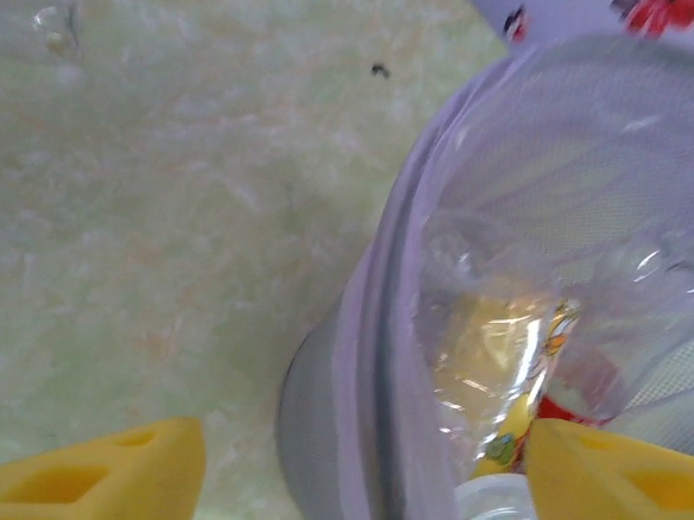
Which has more distance from the camera: the point at column 398, row 6 or the point at column 153, row 49? Answer in a sentence. Answer: Checking the point at column 153, row 49 against the point at column 398, row 6, the farther from the camera turns out to be the point at column 398, row 6.
Which has more distance from the camera: the point at column 672, row 69 or the point at column 171, row 1? Answer in a sentence. Answer: Checking the point at column 171, row 1 against the point at column 672, row 69, the farther from the camera turns out to be the point at column 171, row 1.
Which has more distance from the camera: the point at column 572, row 398 or the point at column 576, row 50? Answer in a sentence. Answer: Checking the point at column 576, row 50 against the point at column 572, row 398, the farther from the camera turns out to be the point at column 572, row 398.
What's the camera's distance to the point at column 92, row 465? Answer in a sentence. Answer: The range from the camera to the point at column 92, row 465 is 7.4 cm.
